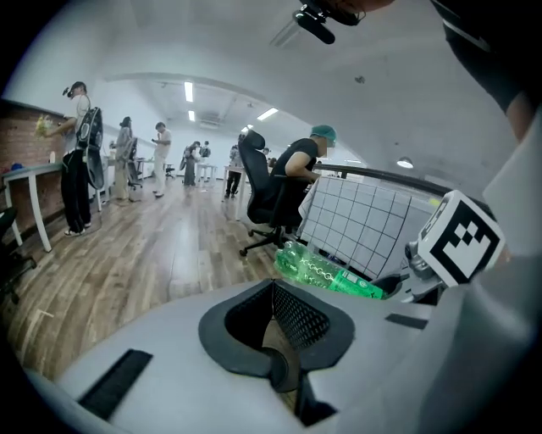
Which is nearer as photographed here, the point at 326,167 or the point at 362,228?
the point at 362,228

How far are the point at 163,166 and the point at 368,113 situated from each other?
5.49 metres

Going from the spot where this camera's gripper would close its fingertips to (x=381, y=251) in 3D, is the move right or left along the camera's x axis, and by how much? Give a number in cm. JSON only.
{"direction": "right", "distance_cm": 35.0}

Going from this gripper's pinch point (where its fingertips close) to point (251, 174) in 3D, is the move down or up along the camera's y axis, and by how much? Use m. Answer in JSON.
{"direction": "up", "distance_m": 0.384}

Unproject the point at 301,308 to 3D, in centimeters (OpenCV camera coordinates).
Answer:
(1.8, 5.6, 6.8)

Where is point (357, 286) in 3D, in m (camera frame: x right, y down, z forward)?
(0.103, 0.084, 0.126)

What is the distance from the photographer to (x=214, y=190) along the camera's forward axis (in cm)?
364.2

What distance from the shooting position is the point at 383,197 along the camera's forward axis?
0.34m

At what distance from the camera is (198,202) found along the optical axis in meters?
2.26

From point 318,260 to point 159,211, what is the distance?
2.17m

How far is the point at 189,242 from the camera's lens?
106.9 centimetres

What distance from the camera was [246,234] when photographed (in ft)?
4.75

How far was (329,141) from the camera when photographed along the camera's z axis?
0.86 m

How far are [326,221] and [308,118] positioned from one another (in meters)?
3.06

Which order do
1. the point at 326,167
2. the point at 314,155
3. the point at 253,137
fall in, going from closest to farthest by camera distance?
the point at 314,155 < the point at 253,137 < the point at 326,167

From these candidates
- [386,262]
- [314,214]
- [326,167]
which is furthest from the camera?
[326,167]

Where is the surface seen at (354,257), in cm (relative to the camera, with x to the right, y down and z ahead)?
(30.6, 14.9, 41.6)

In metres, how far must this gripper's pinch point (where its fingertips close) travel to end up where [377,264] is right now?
0.43

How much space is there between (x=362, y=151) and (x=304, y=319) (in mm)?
5220

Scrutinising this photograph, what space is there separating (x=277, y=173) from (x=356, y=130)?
3885 mm

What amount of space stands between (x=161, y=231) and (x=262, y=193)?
1141 millimetres

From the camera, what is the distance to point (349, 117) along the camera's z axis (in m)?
2.62

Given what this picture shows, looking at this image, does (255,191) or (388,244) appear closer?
(388,244)

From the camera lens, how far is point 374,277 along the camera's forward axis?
344 millimetres

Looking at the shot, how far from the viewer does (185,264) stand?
80.8 centimetres

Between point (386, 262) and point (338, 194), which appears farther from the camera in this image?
point (338, 194)

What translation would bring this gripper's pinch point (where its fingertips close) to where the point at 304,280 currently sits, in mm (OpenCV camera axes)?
(35, 30, 46)
